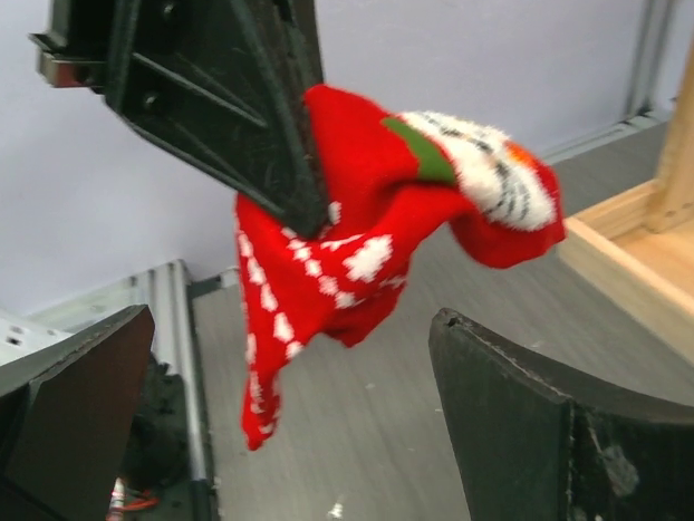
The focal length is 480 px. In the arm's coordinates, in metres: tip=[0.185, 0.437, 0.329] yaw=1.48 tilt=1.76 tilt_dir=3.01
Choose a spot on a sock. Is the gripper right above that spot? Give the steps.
Sock: at (330, 264)
Where the gripper would land: (287, 323)
Gap right in the picture: about 0.017 m
Gap up in the picture: about 0.004 m
Picture right, in the arm's axes = (cos(yaw), sin(yaw)) = (cos(1.48), sin(1.48)) = (0.091, 0.996)
Picture up, in the arm's axes = (-sin(yaw), cos(yaw)) = (-0.996, 0.091)
Move = gap right * picture right + gap up * picture up = 0.017 * (0.091, 0.996) + 0.004 * (-0.996, 0.091) = (-0.002, 0.017) m
New position = tip + move = (0.185, 0.437) + (-0.002, 0.017) = (0.183, 0.454) m
Length of the move = sqrt((-0.002)^2 + 0.017^2) = 0.017 m
Lined up (within 0.02 m)? 0.017 < 0.02, so yes
